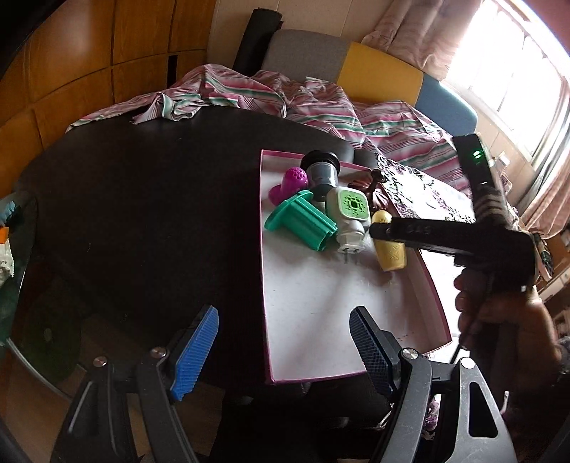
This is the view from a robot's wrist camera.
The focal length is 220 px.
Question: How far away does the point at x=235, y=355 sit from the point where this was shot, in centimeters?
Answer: ~16.5 centimeters

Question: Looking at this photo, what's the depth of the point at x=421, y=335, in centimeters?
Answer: ~19.5 centimeters

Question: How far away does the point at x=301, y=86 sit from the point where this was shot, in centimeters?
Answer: ~67.5 centimeters

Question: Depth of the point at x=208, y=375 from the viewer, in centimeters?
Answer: ~14.9 centimeters

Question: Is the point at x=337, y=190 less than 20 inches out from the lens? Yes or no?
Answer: Yes

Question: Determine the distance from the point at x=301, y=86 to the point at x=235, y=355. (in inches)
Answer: ~35.0 inches

